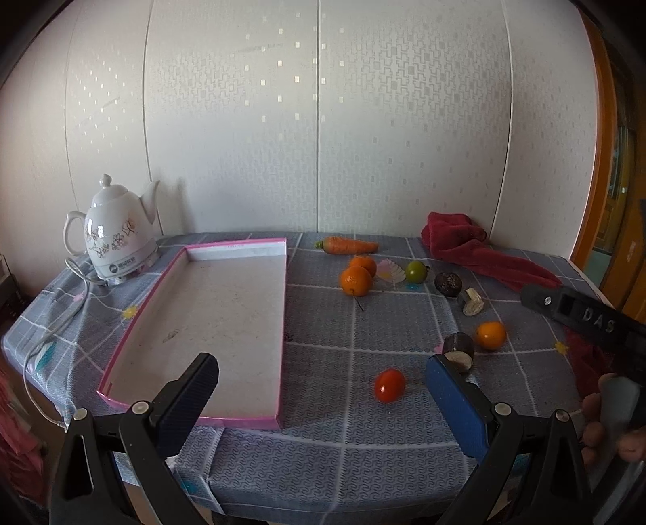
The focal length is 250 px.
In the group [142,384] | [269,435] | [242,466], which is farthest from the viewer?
[142,384]

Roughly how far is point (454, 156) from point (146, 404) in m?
0.535

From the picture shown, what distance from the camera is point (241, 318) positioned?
0.936 feet

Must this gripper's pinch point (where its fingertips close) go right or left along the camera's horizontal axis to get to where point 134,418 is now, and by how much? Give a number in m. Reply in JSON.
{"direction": "left", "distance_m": 0.060}

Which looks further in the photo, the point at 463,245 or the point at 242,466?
the point at 463,245

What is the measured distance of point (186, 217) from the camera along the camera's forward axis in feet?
1.629

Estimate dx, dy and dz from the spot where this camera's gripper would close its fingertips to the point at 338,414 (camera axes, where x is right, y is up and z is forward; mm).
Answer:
(15, -78, 59)

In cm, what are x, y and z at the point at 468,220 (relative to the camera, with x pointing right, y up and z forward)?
(29.1, 12.1, 41.9)

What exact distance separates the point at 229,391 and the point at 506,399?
27.6 centimetres

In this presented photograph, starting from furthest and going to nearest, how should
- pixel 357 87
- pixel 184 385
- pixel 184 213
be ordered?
pixel 184 213 > pixel 357 87 > pixel 184 385

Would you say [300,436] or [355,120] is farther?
[355,120]

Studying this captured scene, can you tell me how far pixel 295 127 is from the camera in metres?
0.386

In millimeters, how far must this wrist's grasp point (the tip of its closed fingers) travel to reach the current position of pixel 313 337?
138

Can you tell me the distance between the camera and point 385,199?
1.484 ft

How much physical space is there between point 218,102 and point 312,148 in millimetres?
214

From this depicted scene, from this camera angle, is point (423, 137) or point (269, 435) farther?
point (423, 137)

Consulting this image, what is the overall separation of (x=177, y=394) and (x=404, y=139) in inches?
18.81

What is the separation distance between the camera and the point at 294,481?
0.138 metres

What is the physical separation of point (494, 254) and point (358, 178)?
0.280m

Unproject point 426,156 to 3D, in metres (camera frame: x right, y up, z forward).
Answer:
(0.199, 0.236, 0.394)

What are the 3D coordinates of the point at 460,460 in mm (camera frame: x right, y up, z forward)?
(115, -148, 141)

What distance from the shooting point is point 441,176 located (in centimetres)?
41.2

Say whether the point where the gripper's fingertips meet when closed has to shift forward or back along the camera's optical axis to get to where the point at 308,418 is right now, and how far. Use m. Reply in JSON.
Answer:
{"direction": "forward", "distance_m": 0.056}

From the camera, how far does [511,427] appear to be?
0.050 metres

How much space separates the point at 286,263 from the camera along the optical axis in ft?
1.099

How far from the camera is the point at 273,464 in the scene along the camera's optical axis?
0.490ft

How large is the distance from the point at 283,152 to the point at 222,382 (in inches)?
15.52
